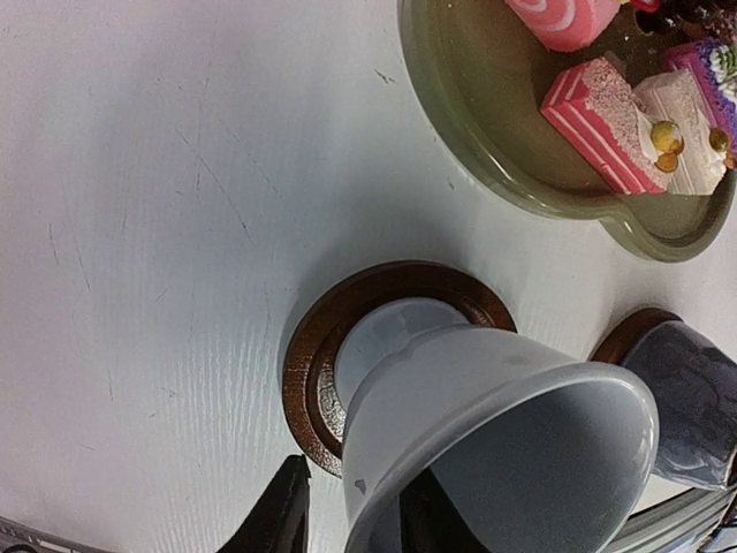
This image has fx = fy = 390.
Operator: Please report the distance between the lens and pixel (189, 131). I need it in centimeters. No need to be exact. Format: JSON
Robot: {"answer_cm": 14}
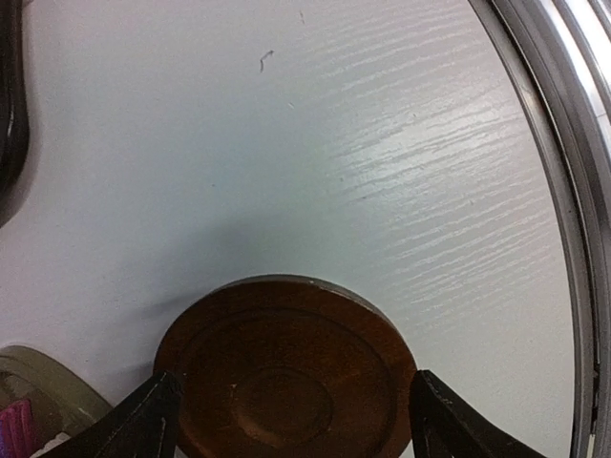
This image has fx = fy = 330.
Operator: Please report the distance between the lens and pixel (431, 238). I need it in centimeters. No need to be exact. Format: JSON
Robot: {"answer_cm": 11}
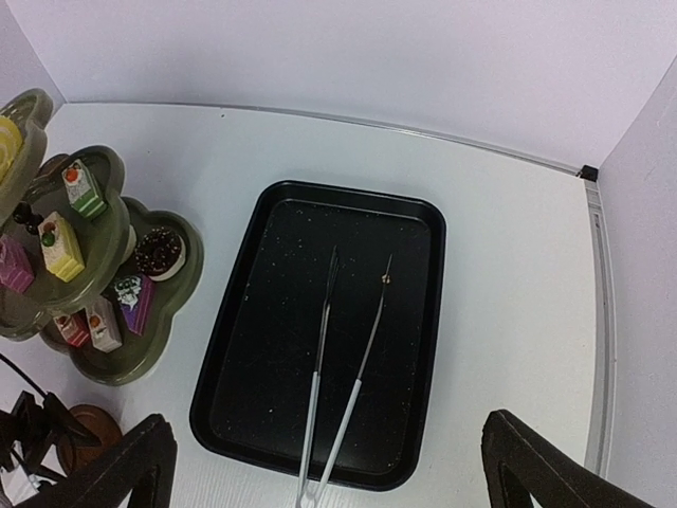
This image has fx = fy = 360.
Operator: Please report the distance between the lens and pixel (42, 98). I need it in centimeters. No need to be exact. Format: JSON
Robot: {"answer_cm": 24}
